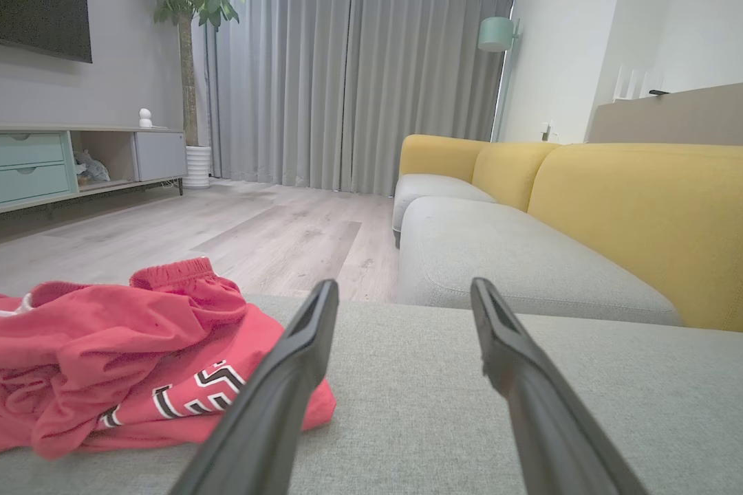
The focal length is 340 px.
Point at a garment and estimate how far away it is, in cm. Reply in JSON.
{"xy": [113, 358], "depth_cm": 20.4}
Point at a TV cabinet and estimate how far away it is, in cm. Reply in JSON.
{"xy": [45, 164], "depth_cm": 151.5}
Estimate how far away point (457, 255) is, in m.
0.772
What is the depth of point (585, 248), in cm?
99.1
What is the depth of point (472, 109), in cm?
346.4
